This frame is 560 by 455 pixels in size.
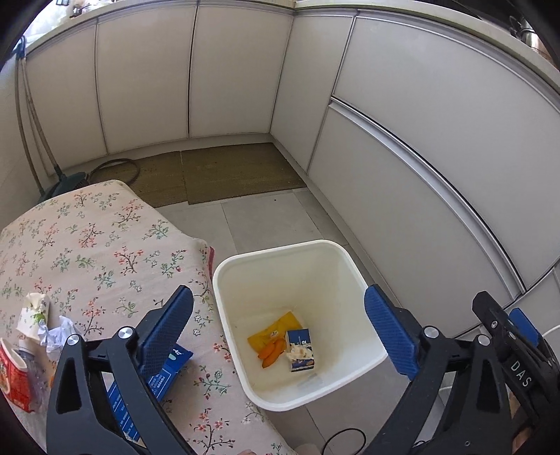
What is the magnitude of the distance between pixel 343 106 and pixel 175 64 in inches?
26.20

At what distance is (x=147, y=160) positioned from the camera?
2.821 feet

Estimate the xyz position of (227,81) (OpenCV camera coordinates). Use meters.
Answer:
(-0.224, -0.629, 0.749)

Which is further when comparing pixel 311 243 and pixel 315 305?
pixel 315 305

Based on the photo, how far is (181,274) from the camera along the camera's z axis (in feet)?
0.93

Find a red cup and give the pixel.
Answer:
(14, 375)

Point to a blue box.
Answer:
(165, 371)

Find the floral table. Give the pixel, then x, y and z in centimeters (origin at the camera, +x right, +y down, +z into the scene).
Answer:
(105, 252), at (-28.8, 3.9, 27.0)

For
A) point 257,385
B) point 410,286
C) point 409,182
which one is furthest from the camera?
point 410,286

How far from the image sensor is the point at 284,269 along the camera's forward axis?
37.0cm

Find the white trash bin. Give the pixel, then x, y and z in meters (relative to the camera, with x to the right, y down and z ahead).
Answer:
(315, 280), at (0.071, 0.104, 0.425)

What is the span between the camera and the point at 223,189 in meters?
0.82

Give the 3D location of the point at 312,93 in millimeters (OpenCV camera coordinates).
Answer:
(116, -488, 667)

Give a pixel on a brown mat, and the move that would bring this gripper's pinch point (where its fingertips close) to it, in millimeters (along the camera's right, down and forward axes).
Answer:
(228, 172), offset (-224, -280, 765)

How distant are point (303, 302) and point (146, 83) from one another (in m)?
0.96

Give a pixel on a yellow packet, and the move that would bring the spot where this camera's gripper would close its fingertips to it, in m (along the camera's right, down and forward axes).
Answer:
(277, 329), offset (-0.007, 0.213, 0.362)

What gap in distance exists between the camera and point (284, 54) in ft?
2.39

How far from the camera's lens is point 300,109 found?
2.484 feet

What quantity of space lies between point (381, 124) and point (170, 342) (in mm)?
579

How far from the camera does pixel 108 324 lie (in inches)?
7.97

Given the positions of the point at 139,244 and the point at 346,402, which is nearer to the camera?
the point at 139,244

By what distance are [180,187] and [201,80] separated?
462mm

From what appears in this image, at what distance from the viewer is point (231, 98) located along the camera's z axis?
0.82 meters
